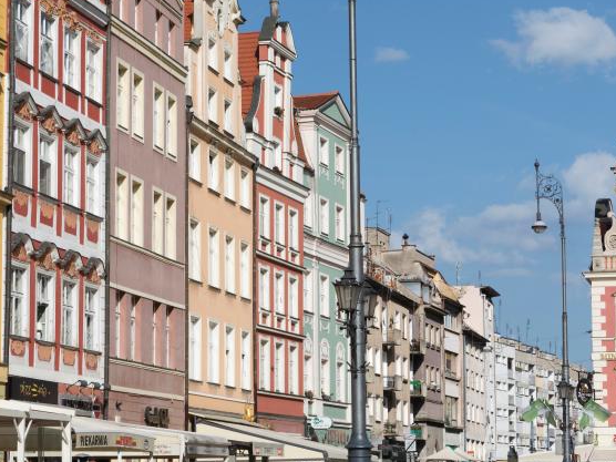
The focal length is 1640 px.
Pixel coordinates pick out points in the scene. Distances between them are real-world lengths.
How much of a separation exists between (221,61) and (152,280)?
37.8ft

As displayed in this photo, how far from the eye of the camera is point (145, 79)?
5072 cm

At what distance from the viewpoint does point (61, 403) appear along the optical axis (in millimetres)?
42995

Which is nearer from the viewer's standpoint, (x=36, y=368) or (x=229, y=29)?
(x=36, y=368)

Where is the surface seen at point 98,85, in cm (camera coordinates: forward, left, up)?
(4678, 601, 415)

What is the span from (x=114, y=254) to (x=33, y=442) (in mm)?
12010

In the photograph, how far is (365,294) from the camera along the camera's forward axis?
30489mm

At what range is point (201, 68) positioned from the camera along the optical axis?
56.7 m

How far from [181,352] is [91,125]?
10.3m

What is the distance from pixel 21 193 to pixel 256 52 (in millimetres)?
25768

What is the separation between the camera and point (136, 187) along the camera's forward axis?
49932 mm

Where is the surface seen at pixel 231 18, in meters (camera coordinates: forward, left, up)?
(60.62, 2.85, 7.87)

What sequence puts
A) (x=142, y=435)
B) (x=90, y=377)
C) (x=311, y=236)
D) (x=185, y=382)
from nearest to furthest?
(x=142, y=435)
(x=90, y=377)
(x=185, y=382)
(x=311, y=236)

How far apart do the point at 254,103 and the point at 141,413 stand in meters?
18.0

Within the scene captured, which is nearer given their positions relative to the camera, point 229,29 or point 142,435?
point 142,435

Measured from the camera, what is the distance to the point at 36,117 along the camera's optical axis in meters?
41.9

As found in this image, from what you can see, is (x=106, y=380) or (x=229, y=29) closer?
(x=106, y=380)

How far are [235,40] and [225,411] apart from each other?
13.9 metres

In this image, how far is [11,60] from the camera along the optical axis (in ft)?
132

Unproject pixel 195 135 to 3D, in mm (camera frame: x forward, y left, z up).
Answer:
(56093, 3850, 3263)

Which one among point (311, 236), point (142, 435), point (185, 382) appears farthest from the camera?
point (311, 236)

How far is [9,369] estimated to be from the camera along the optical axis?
3974 centimetres

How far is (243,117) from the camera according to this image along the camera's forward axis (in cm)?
6276
